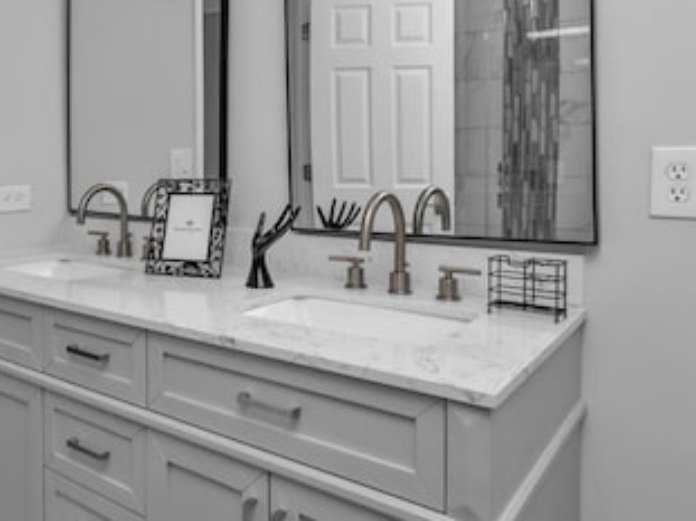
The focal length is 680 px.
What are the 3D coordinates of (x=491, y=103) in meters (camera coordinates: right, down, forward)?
(0.29, -0.33, 1.45)

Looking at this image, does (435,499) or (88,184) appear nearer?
(435,499)

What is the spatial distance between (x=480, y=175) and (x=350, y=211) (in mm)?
320

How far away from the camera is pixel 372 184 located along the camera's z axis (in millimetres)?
1615

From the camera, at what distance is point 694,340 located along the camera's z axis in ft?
4.52

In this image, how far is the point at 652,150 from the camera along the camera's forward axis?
4.46 feet

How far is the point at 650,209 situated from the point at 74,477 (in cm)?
124

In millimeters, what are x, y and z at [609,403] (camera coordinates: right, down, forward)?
(484, 266, 1450)

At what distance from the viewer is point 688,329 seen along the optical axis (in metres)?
1.38

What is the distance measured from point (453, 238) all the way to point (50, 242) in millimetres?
1321

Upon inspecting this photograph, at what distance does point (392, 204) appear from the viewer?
1.48 metres

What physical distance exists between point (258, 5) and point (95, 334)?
97 centimetres

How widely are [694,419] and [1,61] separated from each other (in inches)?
76.3

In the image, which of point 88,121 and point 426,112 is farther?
point 88,121

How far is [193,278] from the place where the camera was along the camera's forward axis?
1.67 meters

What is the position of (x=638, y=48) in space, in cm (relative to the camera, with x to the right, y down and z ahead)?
(53, -40, 135)

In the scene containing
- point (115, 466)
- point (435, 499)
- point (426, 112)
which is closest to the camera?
point (435, 499)

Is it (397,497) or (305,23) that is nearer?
(397,497)

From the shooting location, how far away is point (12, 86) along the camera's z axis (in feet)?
6.26

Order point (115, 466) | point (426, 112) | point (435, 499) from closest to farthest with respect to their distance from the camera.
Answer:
point (435, 499) → point (115, 466) → point (426, 112)

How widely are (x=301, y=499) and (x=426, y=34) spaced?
100 cm

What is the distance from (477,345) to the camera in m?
1.13

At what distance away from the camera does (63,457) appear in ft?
4.53
